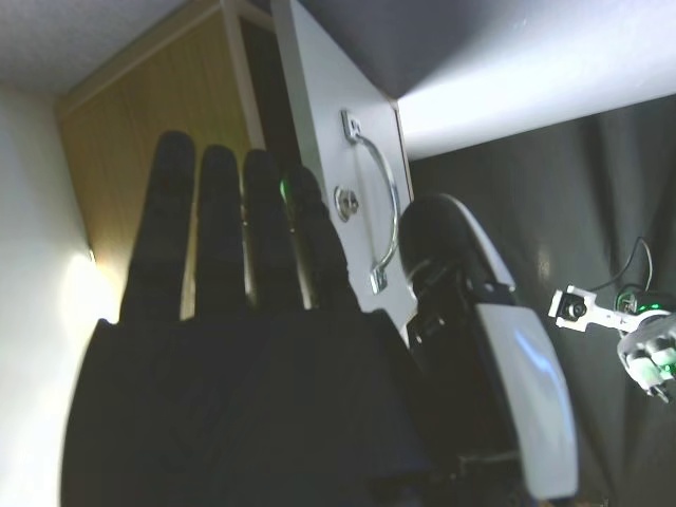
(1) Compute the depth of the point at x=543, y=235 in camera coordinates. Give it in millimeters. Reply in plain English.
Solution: Close to 862 mm.
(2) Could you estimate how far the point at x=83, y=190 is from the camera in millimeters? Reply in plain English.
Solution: Its depth is about 280 mm.
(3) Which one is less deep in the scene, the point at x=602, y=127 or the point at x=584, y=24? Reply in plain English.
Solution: The point at x=584, y=24 is nearer.
